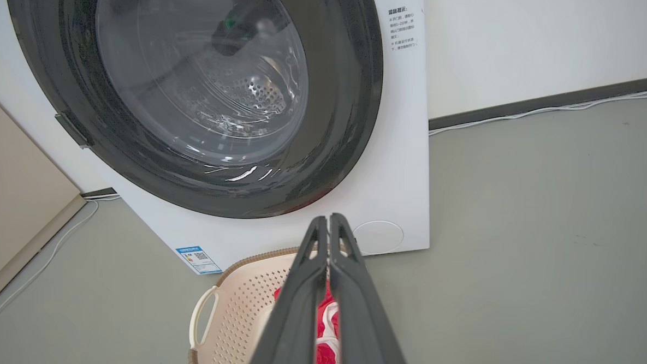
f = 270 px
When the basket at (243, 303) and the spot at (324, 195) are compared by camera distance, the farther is the basket at (243, 303).
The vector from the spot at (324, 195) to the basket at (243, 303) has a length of 31.1 centimetres.
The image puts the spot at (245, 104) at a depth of 47.4 centimetres.
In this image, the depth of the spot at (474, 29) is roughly 86.2 centimetres.
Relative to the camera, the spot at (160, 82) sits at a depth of 44.4 centimetres.
